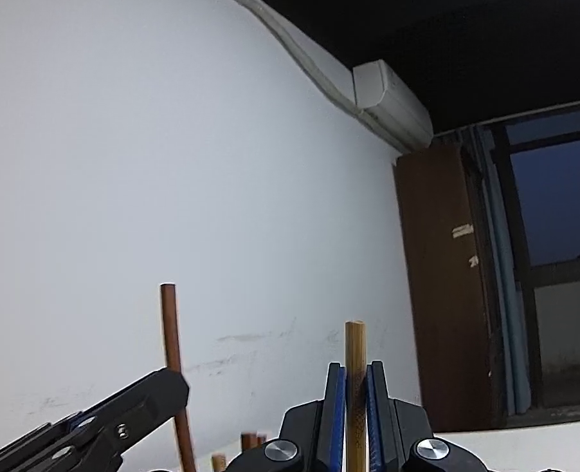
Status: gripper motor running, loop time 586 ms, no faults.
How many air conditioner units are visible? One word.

One

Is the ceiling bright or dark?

Dark

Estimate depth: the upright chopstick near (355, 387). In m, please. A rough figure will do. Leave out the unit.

0.1

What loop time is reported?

586 ms

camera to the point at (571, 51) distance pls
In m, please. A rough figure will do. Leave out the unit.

2.1

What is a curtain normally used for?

Blocking light and giving privacy

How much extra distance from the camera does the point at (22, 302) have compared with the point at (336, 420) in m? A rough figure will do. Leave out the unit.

0.6

